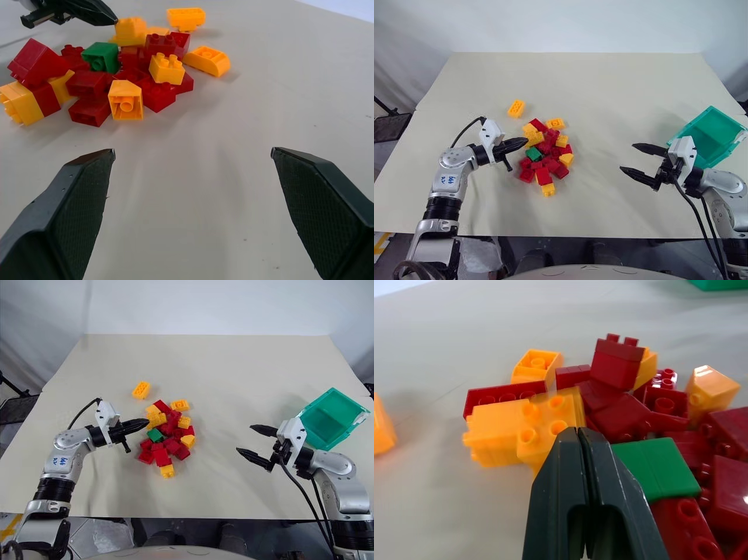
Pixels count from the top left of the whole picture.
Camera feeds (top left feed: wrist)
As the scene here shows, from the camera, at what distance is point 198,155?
19.8 centimetres

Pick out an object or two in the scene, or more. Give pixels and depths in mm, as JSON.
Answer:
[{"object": "green block", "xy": [101, 55], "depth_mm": 253}]

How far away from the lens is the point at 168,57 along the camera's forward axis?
10.08 inches

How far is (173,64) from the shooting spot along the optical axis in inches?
9.38

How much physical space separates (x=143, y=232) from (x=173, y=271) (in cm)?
3.0

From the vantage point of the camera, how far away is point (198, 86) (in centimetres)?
27.5

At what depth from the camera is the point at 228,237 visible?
14.8 centimetres

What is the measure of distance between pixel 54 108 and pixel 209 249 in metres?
0.195

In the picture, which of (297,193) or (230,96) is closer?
(297,193)

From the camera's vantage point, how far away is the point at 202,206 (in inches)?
6.41

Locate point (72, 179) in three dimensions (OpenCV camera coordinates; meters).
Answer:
(-0.033, 0.012, 0.068)

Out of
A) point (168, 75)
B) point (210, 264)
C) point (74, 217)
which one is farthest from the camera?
point (168, 75)

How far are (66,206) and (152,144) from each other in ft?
0.477

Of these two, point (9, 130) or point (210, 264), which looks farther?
point (9, 130)

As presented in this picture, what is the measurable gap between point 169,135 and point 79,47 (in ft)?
0.529

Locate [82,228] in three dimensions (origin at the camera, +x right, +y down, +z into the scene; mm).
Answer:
(-30, 27, 69)

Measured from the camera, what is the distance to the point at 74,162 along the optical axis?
78 mm

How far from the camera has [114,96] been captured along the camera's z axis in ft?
0.671
